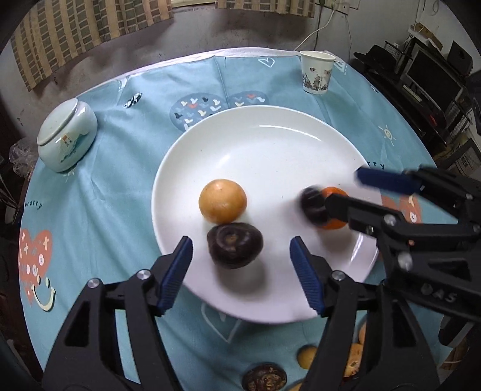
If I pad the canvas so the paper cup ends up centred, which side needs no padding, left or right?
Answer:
left
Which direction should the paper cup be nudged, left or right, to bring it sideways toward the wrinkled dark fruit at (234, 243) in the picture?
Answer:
left
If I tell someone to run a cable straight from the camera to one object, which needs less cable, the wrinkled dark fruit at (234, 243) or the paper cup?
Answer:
the wrinkled dark fruit
